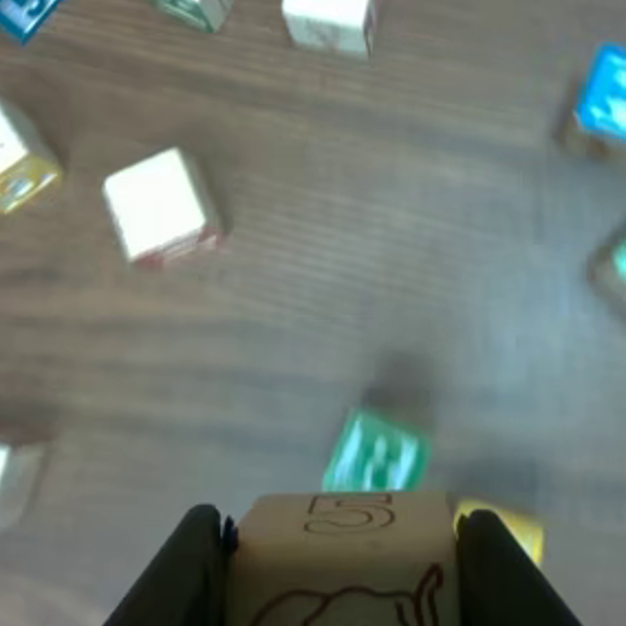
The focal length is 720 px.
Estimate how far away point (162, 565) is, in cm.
7.5
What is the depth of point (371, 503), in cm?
9.5
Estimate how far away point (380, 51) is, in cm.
28.3
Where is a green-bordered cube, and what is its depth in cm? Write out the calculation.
Position in the image: (382, 450)
Edges: (336, 445), (422, 479)
Span in pixels = √((422 − 336)² + (479 − 445)²) = 92 px
Actual span ≈ 3.1 cm
Distance = focal length × actual span / span in pixels = 720 × 3.1 / 92 = 24.3 cm
